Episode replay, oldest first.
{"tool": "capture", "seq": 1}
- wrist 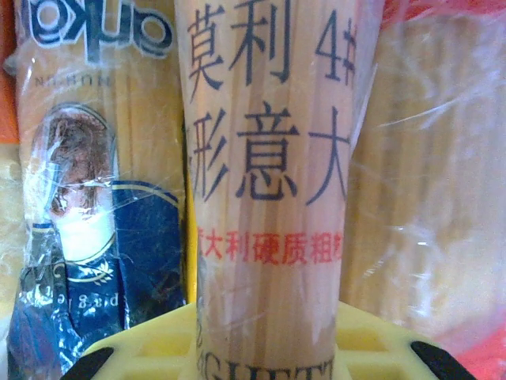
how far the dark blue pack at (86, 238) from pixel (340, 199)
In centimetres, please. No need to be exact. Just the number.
10
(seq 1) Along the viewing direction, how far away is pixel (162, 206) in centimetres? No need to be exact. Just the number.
12
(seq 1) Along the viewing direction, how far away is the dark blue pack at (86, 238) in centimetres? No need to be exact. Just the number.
11
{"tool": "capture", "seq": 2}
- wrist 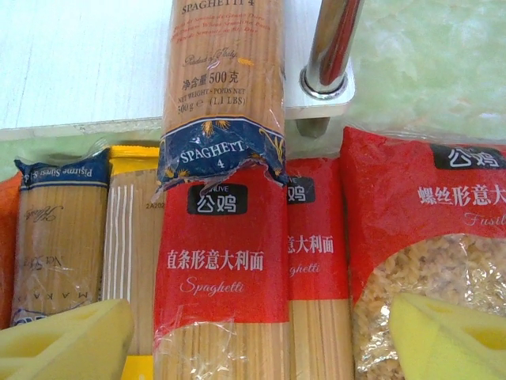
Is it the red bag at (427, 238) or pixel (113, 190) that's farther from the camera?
pixel (113, 190)
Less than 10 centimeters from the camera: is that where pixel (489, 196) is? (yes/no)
No
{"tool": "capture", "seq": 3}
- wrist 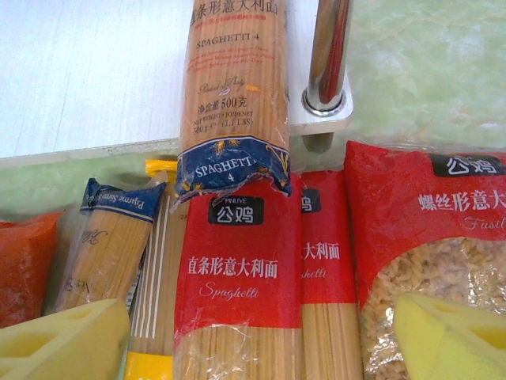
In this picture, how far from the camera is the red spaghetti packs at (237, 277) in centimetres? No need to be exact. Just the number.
20
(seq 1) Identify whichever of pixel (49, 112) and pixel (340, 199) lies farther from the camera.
pixel (49, 112)
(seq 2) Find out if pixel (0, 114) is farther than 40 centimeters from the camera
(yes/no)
No
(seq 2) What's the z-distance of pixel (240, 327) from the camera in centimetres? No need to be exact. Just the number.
18
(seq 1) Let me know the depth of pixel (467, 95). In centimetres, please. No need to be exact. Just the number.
10
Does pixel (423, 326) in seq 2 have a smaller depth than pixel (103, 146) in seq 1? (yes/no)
Yes
